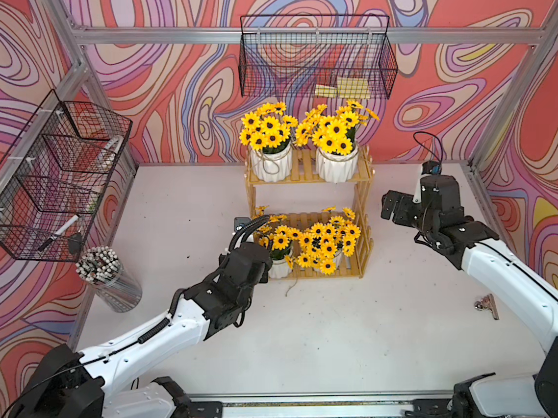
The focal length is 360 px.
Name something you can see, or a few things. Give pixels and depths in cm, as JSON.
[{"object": "clear cup of pencils", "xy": [100, 266], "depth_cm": 77.1}, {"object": "yellow sticky notes pad", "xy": [359, 88], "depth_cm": 84.7}]
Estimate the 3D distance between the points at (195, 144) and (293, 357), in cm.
73.4
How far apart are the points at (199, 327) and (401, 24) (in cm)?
86.5
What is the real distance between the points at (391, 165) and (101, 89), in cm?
94.8
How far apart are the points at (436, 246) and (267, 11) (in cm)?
68.9
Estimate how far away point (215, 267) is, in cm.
66.9
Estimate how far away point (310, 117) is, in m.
0.713
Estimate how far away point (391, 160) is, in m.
1.271
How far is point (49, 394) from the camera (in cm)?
44.7
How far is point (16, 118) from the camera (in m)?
0.739
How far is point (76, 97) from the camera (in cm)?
88.9
